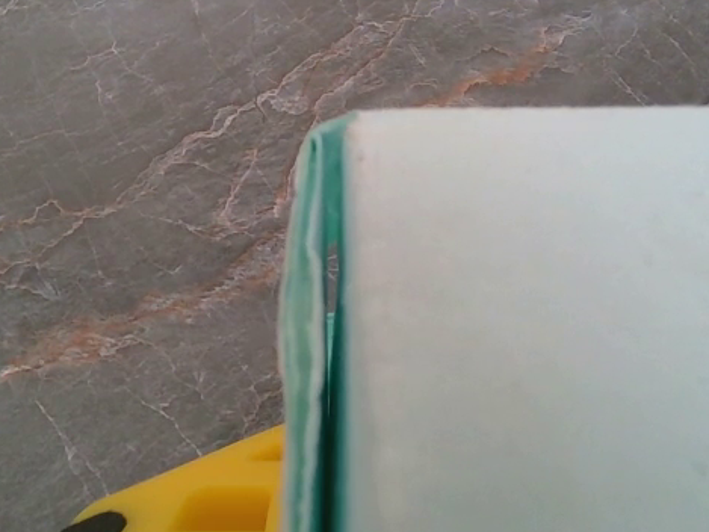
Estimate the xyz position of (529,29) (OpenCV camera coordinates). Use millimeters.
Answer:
(52, -71, 175)

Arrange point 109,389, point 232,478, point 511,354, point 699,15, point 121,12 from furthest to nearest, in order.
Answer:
point 699,15 > point 121,12 > point 109,389 > point 232,478 > point 511,354

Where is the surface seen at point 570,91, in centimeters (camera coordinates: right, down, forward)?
(6.2, -5.0, 17.1)

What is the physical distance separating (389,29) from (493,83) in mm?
34

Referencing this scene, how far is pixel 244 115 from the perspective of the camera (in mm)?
157

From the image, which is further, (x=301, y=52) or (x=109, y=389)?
(x=301, y=52)

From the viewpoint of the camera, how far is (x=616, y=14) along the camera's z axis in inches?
7.11

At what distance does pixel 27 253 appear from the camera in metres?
0.14

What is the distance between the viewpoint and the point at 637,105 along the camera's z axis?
0.17 m

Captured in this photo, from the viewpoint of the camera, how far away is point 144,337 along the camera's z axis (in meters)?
0.14

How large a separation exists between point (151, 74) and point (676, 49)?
155mm

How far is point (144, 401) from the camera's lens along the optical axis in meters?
0.13

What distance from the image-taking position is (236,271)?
14.4 cm

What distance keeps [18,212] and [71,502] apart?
6.9cm

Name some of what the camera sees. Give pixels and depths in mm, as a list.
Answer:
- card (561, 349): 41 mm

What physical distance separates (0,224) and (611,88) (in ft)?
0.56

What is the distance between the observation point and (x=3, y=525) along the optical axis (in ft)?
0.41

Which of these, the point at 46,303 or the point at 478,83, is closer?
the point at 46,303
